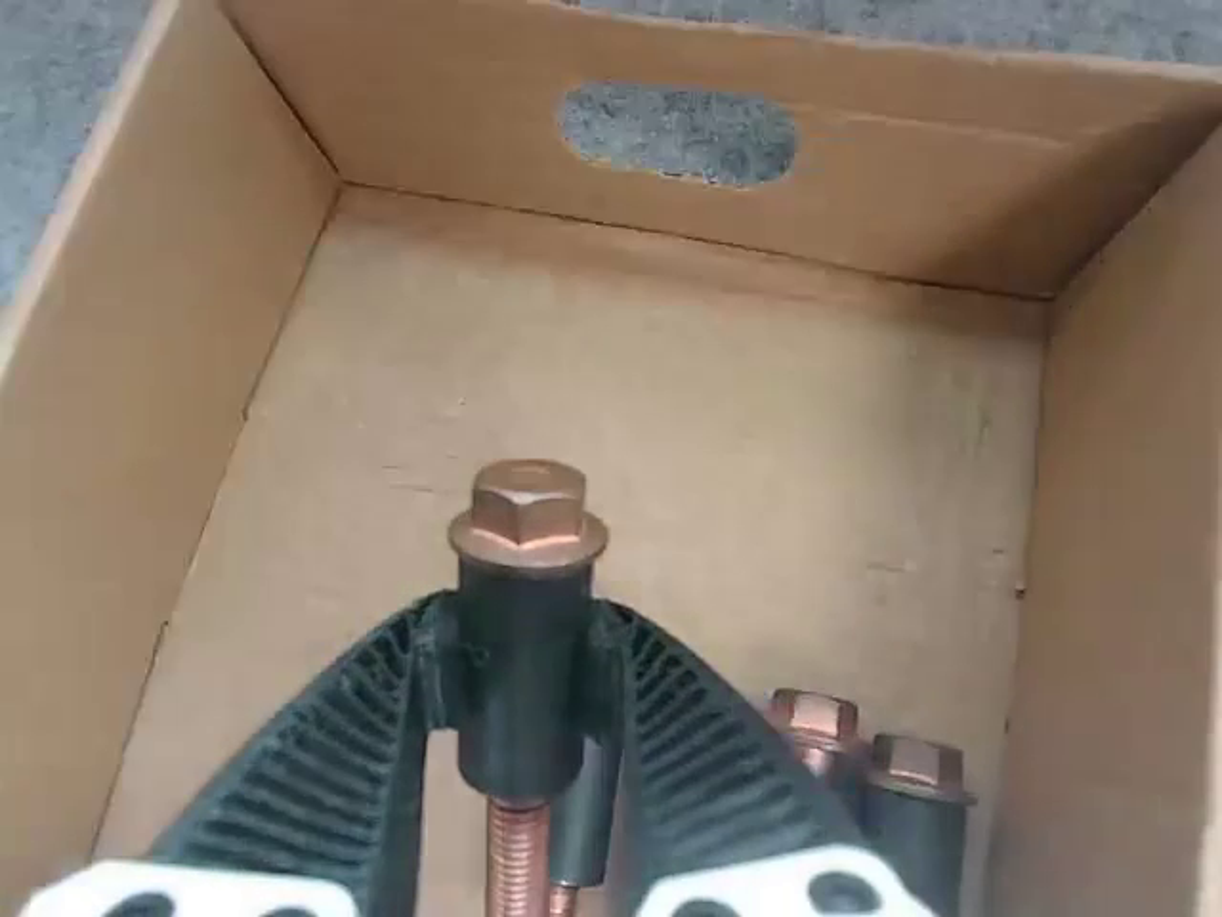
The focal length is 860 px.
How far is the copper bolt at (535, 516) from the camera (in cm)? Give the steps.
True size ≈ 1.9 cm
Edge pixels: (470, 503), (608, 532)
Apparent size = √((608 - 470)² + (532 - 503)²) = 141 px
Distance from the camera = focal length × true size / apparent size = 860 × 1.9 / 141 = 11.6 cm
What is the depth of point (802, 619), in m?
0.188
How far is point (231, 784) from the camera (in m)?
0.088
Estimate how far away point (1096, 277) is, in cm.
18.4
